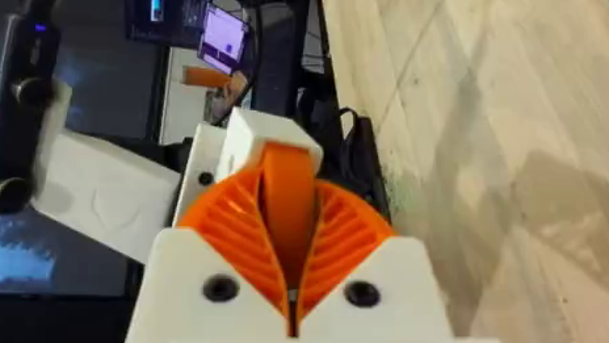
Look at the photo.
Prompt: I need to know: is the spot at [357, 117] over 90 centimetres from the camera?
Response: No

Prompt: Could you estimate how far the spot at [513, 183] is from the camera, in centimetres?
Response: The depth is 28.9 centimetres.

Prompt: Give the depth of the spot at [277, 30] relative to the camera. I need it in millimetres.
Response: About 832 millimetres.

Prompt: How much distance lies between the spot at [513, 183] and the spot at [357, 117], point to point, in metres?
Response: About 0.214 metres.

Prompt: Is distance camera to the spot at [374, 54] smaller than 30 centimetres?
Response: No

